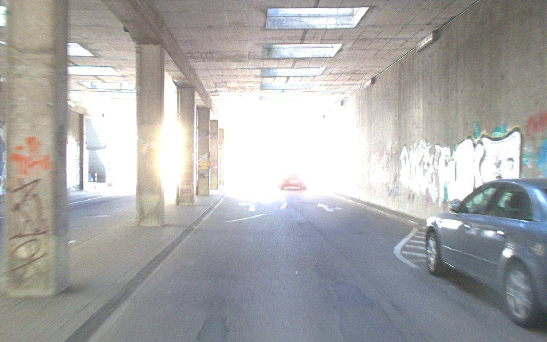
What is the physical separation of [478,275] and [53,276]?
16.3ft

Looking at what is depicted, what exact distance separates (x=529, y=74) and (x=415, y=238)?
4.12 m

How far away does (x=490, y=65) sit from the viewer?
1183 centimetres

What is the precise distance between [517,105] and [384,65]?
9.93 m

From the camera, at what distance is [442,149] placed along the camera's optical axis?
14.8 metres

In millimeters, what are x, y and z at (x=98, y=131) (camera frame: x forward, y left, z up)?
(39462, 12322, 2649)

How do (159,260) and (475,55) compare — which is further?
(475,55)

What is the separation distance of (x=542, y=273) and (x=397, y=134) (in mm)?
14357

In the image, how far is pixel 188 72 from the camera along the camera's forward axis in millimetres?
18218

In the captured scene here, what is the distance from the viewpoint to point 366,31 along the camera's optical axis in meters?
15.0

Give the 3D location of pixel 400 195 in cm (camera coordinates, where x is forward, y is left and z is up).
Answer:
(1900, -430, -78)

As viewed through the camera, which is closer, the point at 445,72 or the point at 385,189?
the point at 445,72

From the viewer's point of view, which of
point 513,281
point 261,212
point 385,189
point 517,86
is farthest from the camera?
point 385,189

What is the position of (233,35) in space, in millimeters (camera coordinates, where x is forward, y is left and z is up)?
(15110, 1074, 3495)

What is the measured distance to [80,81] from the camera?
23.8m

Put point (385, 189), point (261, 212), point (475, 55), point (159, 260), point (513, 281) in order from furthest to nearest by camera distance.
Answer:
1. point (385, 189)
2. point (261, 212)
3. point (475, 55)
4. point (159, 260)
5. point (513, 281)

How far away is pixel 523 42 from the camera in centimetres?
1039

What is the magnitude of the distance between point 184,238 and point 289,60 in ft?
29.0

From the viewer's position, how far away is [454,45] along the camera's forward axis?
13.9 m

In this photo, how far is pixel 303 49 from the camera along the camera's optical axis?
1835 centimetres

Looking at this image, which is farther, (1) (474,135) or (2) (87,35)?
(2) (87,35)

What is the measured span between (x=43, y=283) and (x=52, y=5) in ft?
9.43

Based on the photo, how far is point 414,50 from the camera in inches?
683
